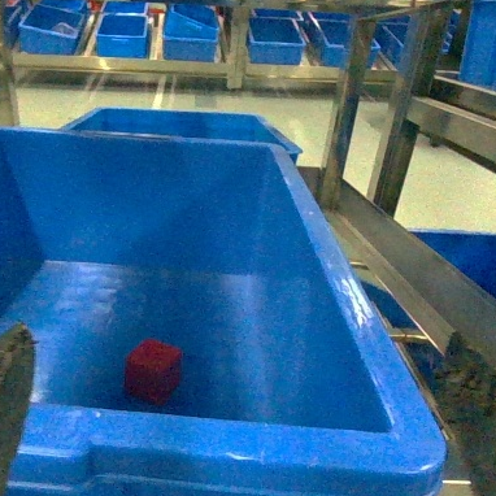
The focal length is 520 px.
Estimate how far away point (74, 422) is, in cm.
16.9
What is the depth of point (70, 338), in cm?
51.3
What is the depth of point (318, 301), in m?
0.30
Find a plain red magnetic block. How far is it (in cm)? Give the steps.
Pixel: (155, 364)
Endpoints: (143, 400), (162, 343)
Apparent span = sqrt((162 - 143)**2 + (400 - 343)**2) = 60 px
True span ~ 4.8 cm
Depth = focal length * true span / apparent span = 520 * 4.8 / 60 = 41.6 cm
